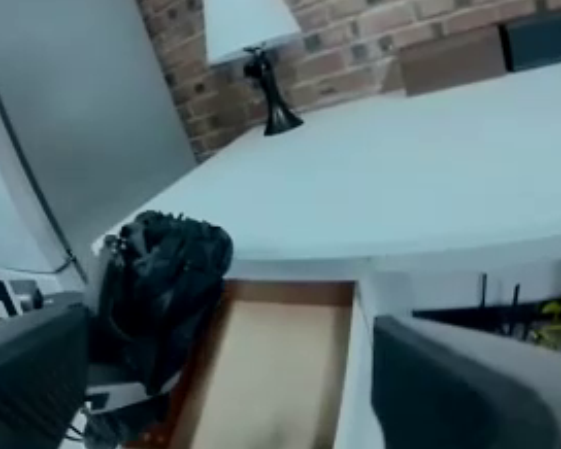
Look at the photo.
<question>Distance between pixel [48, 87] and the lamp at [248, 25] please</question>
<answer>Straight line: 0.426 m.</answer>
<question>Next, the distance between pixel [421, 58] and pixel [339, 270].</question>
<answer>Somewhere around 0.464 m.</answer>
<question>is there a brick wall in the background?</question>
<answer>Yes, there's a brick wall behind the counter.</answer>
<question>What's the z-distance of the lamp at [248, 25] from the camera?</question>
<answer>0.517 m.</answer>
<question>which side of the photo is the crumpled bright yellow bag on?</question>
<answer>The crumpled bag-like item is black, not yellow, and it's on the left side.</answer>
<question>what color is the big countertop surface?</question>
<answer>The countertop is white.</answer>
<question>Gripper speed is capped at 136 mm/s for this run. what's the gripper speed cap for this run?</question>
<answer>136 mm/s</answer>
